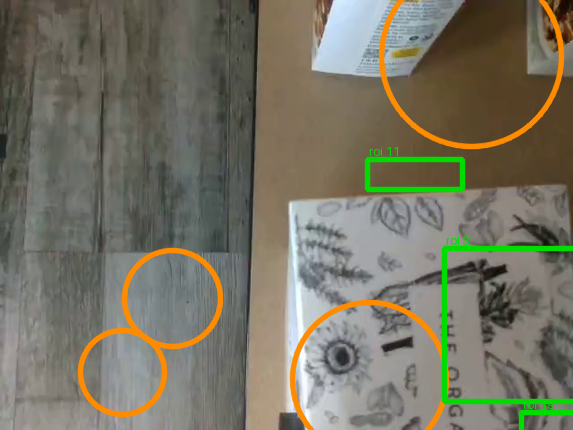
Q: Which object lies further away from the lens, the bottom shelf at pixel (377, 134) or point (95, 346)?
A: The more distant is point (95, 346).
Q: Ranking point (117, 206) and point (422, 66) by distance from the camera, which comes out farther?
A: Point (117, 206) is deeper.
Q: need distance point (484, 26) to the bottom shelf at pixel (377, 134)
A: It comes to 9.4 cm.
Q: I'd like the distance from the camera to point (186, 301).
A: I'd say 36.8 cm.
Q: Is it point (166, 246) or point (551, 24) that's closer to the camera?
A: Going with point (551, 24).
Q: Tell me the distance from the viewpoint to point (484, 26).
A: 32.4 cm or so.
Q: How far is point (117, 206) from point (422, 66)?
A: I'd say 21.8 cm.
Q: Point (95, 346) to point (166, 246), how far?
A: Around 8.0 cm, point to point.
